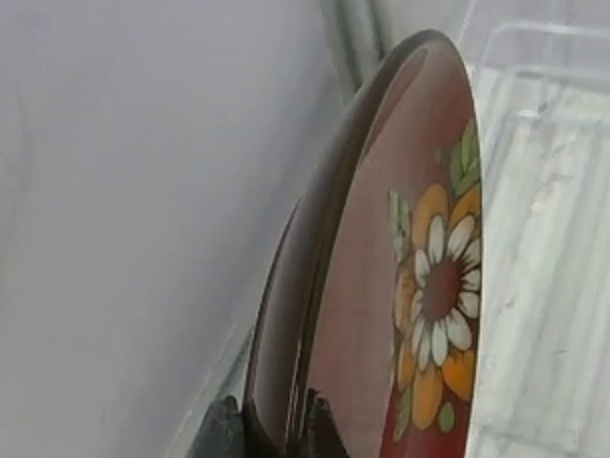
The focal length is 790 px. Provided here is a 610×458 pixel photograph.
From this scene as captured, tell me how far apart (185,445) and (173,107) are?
8.12 inches

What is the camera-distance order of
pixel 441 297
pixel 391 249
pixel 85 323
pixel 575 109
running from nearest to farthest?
pixel 391 249, pixel 441 297, pixel 85 323, pixel 575 109

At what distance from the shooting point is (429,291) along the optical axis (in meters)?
0.215

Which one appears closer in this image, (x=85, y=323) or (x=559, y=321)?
(x=85, y=323)

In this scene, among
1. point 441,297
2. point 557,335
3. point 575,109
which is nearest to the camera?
point 441,297

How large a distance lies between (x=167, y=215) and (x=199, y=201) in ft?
0.095

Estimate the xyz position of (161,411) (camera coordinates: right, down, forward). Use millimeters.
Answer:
(-85, 107, 449)

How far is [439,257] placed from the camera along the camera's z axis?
0.219 m

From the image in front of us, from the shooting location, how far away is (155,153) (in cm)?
37.6

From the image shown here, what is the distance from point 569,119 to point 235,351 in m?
0.246

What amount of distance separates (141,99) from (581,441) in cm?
27.0

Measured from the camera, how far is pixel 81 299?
35.4 cm

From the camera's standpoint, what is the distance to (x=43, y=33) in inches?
11.50

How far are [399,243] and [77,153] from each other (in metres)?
0.180

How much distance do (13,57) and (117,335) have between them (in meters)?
0.156

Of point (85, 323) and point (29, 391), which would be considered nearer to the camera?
point (29, 391)

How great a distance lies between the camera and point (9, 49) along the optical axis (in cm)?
28.0

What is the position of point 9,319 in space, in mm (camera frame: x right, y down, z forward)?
(-122, 37, 317)

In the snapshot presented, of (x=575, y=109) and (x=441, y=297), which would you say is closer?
(x=441, y=297)

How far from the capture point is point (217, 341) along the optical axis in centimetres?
48.4

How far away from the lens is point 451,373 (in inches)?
9.14

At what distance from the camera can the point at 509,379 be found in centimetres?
41.1

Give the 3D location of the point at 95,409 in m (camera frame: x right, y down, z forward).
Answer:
(-0.107, 0.092, 0.388)
